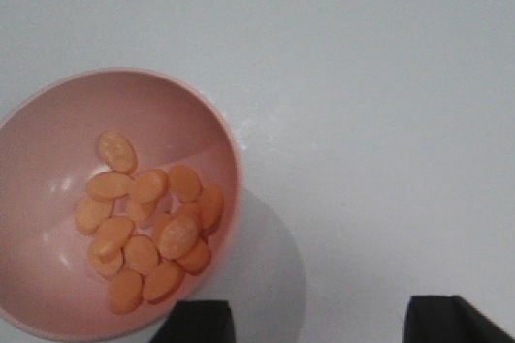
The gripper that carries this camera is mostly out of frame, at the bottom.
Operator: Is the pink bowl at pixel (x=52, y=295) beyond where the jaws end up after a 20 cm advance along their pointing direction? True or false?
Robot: False.
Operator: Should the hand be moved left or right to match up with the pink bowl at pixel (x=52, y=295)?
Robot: From what I can see, left.
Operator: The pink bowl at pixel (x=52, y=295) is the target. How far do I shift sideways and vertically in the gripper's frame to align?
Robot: It's 13.3 cm to the left and 5.8 cm down.
